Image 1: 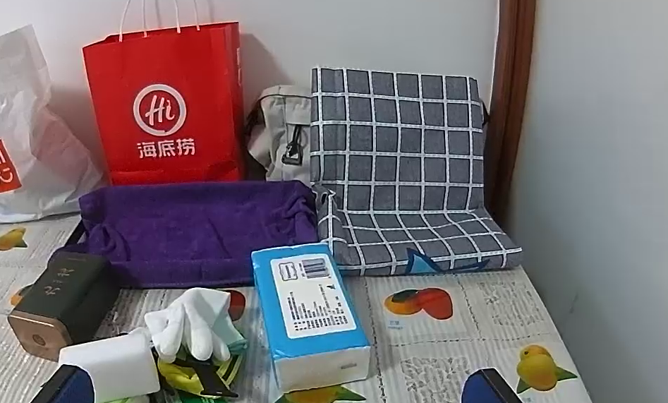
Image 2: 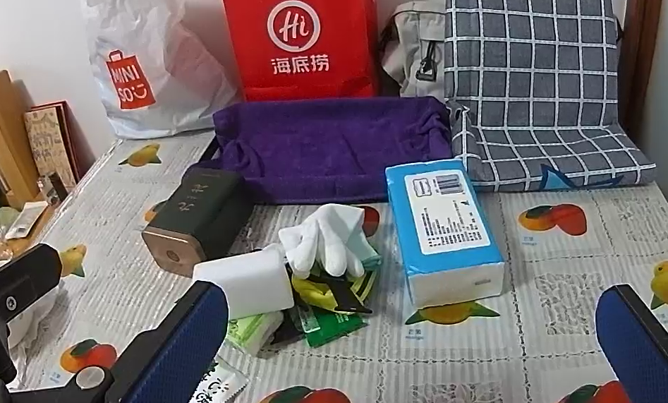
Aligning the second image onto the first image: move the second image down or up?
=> down
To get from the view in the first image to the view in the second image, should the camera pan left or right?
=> left
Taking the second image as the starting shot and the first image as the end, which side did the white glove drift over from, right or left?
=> right
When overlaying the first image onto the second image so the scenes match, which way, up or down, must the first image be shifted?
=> up
